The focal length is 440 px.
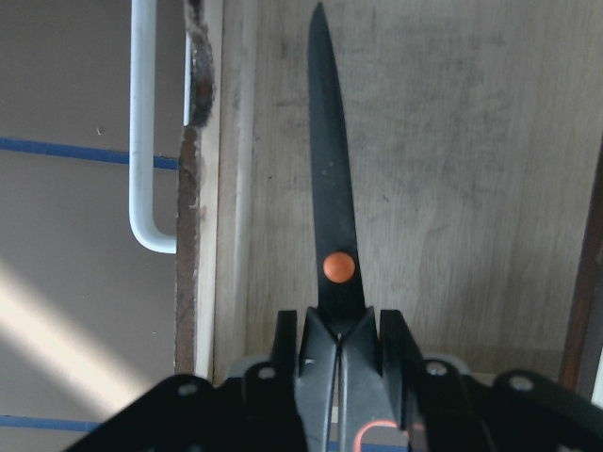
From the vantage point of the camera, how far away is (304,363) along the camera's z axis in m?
0.14

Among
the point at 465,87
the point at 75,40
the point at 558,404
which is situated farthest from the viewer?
the point at 75,40

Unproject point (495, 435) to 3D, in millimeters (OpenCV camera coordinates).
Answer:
(41, 46, 97)

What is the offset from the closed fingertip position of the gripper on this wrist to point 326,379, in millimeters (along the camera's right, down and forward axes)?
(-6, 10, -20)

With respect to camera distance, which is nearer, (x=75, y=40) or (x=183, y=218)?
(x=183, y=218)

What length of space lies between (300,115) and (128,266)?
8.46 inches

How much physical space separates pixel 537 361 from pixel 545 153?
0.12m

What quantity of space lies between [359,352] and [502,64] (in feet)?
0.61

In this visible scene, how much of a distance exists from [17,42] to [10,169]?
0.10 metres

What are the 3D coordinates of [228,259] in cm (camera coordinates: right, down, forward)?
(-4.1, 1.8, 22.5)

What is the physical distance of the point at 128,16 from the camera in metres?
0.34

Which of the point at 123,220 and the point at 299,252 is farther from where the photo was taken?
the point at 123,220

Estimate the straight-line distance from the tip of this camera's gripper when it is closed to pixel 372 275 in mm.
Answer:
101

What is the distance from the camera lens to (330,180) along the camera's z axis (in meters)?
0.14

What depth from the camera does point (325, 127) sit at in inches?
5.25

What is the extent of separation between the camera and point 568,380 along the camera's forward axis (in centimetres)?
18.0

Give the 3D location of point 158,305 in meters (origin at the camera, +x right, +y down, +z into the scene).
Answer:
(-0.129, 0.070, 0.378)

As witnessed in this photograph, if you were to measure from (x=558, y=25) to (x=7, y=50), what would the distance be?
15.21 inches

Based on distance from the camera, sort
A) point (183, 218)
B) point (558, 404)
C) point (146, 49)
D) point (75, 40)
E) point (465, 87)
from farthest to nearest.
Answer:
point (75, 40)
point (465, 87)
point (146, 49)
point (183, 218)
point (558, 404)

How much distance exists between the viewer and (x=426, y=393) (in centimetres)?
9.9

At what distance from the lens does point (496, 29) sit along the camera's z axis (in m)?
0.24

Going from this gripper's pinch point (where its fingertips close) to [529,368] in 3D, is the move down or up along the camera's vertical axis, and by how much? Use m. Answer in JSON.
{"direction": "down", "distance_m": 0.047}

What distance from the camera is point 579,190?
0.24 meters

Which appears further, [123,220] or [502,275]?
[123,220]

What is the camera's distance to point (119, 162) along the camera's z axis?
1.179ft

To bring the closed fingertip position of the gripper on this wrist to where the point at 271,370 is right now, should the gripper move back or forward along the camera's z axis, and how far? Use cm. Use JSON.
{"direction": "back", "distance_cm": 4.8}

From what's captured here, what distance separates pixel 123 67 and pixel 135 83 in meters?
0.15
